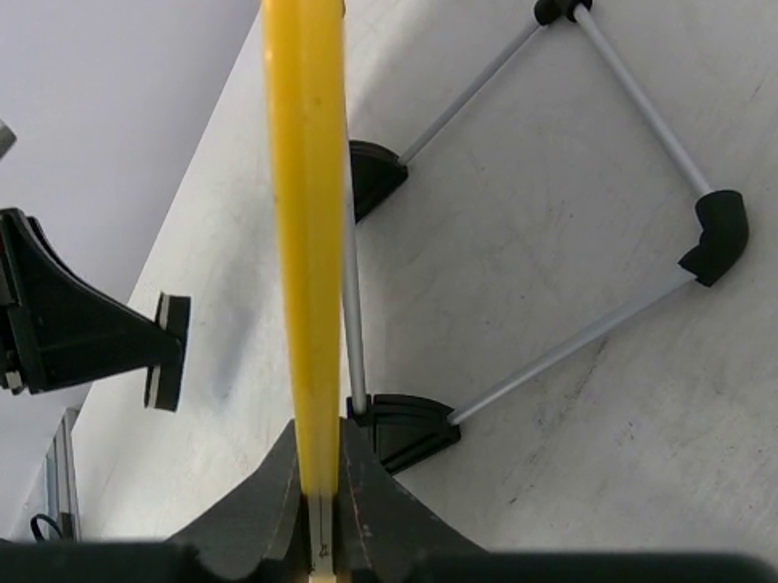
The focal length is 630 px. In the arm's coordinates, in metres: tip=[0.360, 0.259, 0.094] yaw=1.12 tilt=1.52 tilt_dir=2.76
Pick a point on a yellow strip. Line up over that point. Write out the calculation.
Yellow strip: at (301, 0)
Going straight down, the gripper lands at: (536, 509)
Error right in the image ~ 0.086 m (measured in the arm's xy plane; from this camera angle, the point appears left of the landing spot)
Error up in the image ~ -0.014 m (measured in the arm's xy plane; from this camera angle, the point appears above the landing spot)
Image right, in the arm's axes = (cos(yaw), sin(yaw)) = (cos(1.12), sin(1.12)) = (0.436, 0.900)
Image up, in the arm's axes = (-sin(yaw), cos(yaw)) = (-0.900, 0.436)
Move = error right * image right + error up * image up = 0.086 * (0.436, 0.900) + (-0.014) * (-0.900, 0.436) = (0.050, 0.071) m
Goal = tip + move = (0.360, 0.259) + (0.050, 0.071) = (0.410, 0.330) m
Distance to move = sqrt(0.050**2 + 0.071**2) = 0.087 m
Lined up before the move (within 0.02 m)? 0.087 >= 0.02, so no
